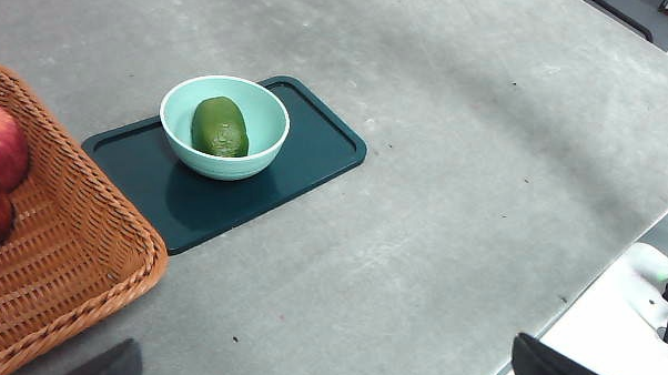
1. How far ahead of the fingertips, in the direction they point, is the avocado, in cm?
Approx. 37.8 centimetres
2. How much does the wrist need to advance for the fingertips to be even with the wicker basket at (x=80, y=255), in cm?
Approx. 27.7 centimetres
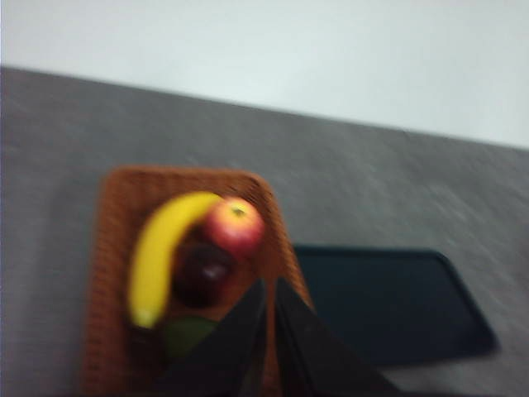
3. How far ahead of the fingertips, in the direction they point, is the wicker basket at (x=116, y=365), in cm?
Approx. 13.1 centimetres
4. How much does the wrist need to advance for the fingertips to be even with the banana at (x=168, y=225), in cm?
Approx. 26.3 centimetres
